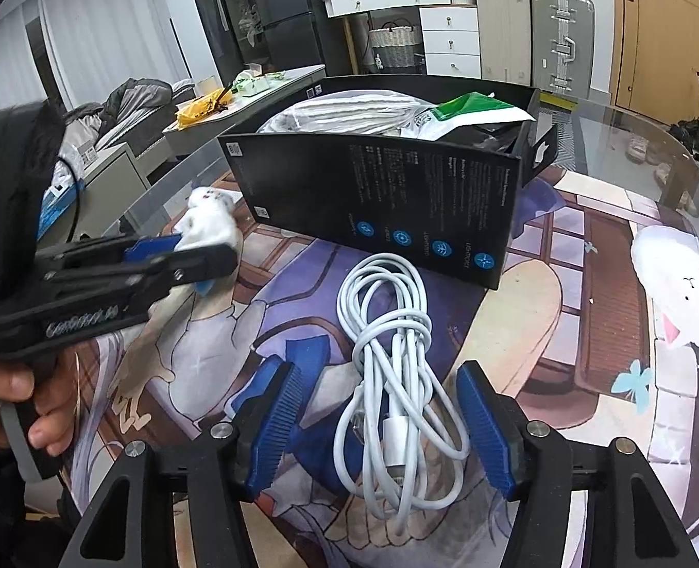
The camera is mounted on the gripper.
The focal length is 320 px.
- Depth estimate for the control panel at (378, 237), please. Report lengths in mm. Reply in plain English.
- I don't see any control panel in this image.
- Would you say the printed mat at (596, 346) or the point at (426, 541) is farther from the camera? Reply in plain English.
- Comparing the point at (426, 541) and the printed mat at (596, 346), the more distant object is the printed mat at (596, 346).
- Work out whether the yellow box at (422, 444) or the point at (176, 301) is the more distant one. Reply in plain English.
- I can't answer that: there isn't a yellow box in the photo.
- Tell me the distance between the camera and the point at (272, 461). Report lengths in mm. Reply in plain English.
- The distance from the camera to the point at (272, 461) is 78 mm.
